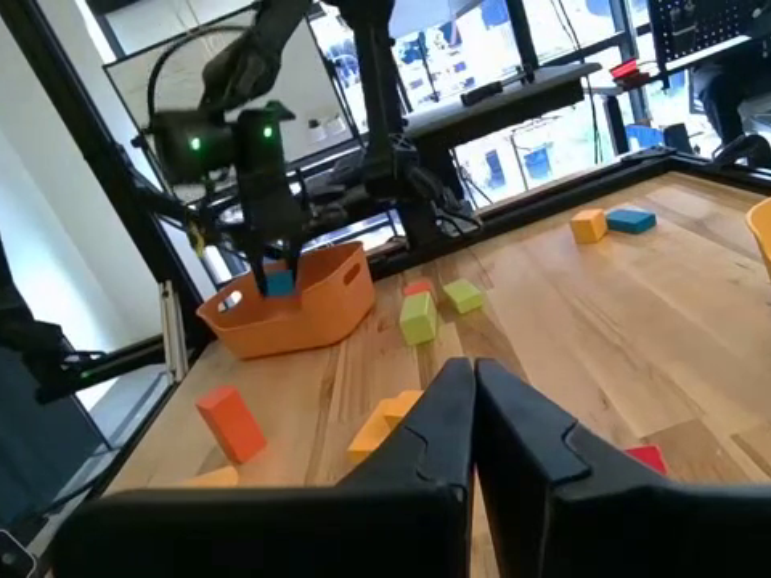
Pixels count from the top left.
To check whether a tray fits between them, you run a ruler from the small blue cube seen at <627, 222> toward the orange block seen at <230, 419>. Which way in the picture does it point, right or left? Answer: left
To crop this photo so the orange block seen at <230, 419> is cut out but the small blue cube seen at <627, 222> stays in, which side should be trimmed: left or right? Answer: left
